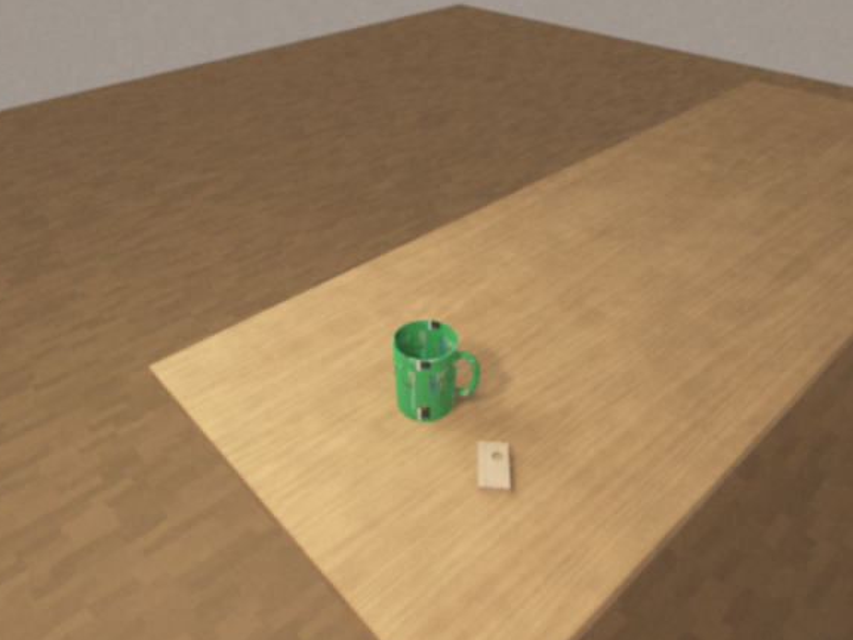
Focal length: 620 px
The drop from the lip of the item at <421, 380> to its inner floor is 10 cm.
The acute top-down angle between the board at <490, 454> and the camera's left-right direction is 87°.
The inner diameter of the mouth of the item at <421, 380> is 8 cm.
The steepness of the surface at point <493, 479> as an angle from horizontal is 2°.
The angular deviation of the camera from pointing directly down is 52°.
